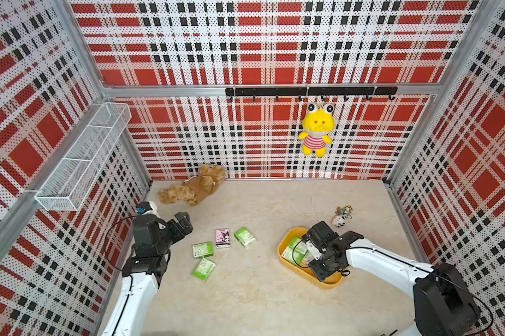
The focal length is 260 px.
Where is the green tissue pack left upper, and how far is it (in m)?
(203, 249), 0.973 m
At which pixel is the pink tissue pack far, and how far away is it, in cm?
(222, 236), 101.3 cm
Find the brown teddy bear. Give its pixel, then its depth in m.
(209, 177), 1.069 m
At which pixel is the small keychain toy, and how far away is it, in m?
(338, 220), 1.069 m
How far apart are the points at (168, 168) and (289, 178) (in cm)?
58.5
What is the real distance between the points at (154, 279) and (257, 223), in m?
0.578
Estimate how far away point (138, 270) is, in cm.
56.7
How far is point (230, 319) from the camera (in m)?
0.843
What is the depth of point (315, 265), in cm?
80.5
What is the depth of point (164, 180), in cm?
127.5
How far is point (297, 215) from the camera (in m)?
1.106
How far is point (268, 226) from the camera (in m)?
1.085
